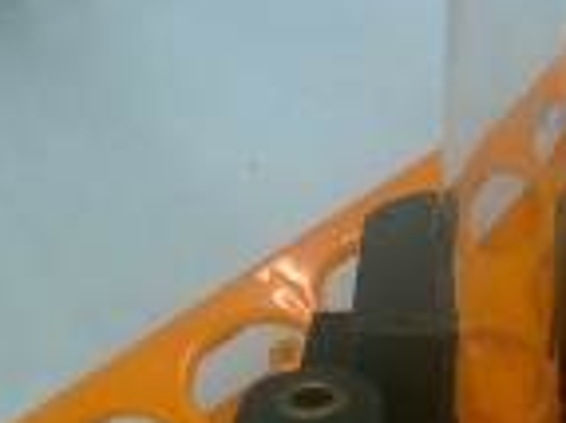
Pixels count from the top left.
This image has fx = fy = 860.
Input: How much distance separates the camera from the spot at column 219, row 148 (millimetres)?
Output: 227 millimetres
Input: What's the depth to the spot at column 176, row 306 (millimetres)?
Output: 194 millimetres
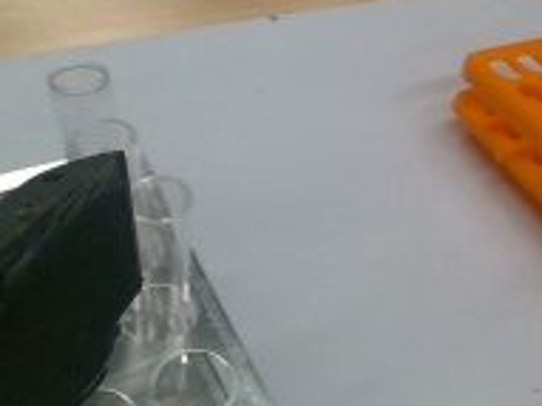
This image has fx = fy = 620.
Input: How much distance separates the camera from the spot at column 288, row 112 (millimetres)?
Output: 350 millimetres
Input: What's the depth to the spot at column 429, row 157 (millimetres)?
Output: 337 millimetres
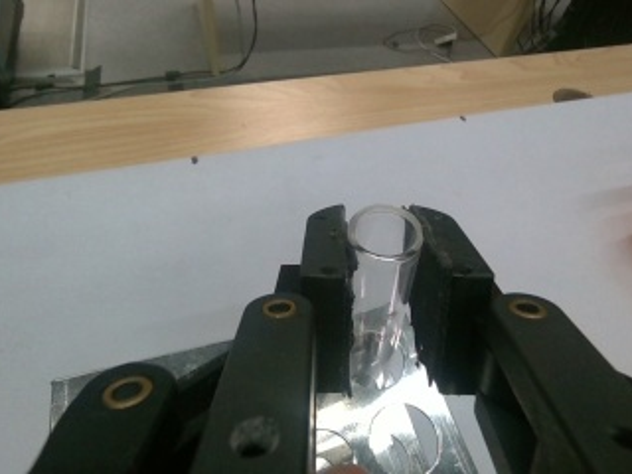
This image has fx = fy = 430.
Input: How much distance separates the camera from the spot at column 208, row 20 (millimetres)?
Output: 1406 millimetres
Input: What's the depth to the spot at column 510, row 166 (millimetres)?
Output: 294 millimetres
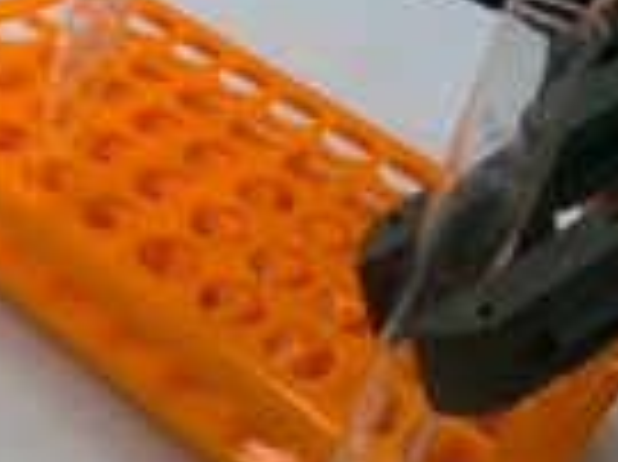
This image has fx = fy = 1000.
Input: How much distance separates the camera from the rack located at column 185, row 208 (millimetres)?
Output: 283 millimetres
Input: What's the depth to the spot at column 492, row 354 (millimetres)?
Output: 154 millimetres
